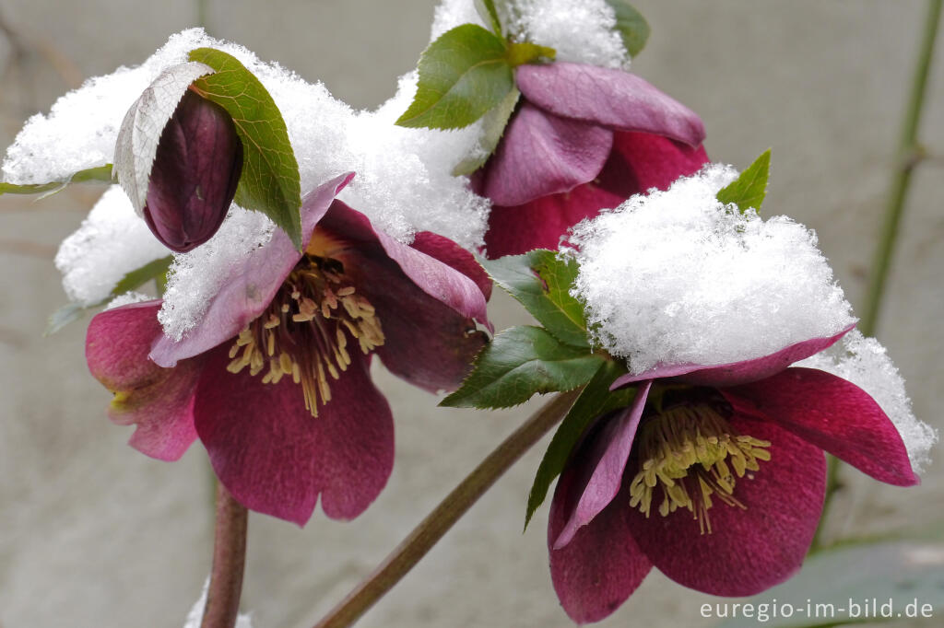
What depth does the camera see the green leaf located at 258,141 at in cm? Roughly is fine. Don't use digits. Twenty centimetres.
The dark magenta petal located at 735,367 closer than 50 centimetres to the lens? (yes/no) Yes.
From the camera, how far is the hellebore flower located at 299,359 in cm? Roughly is fine. Don't use digits. Twenty-five centimetres.
Estimate the distance between the camera and point 720,420. Answer in cm. Roughly is fine. Don't use digits. Twenty-four centimetres.
the depth at point 532,29 in cm? Roughly is fine. Don't use digits. Twenty-seven centimetres.
i need the depth for point 523,40
Answer in cm. Roughly is fine. Don't use digits. Twenty-seven centimetres.
